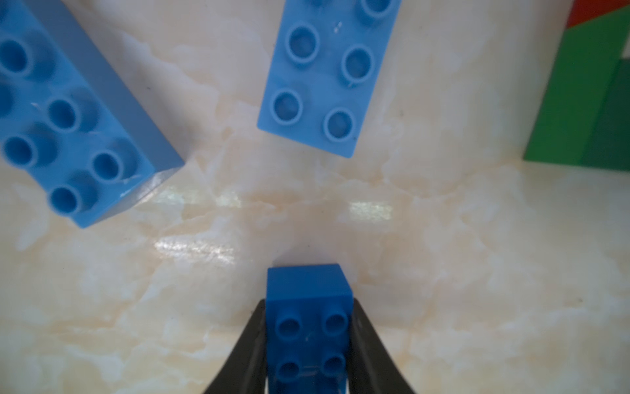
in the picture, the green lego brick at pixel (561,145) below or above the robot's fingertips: above
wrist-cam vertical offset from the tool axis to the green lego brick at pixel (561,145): 2.6 inches up
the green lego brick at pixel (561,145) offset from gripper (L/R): 3.7 inches to the right
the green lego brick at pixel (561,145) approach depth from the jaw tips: 0.7 inches
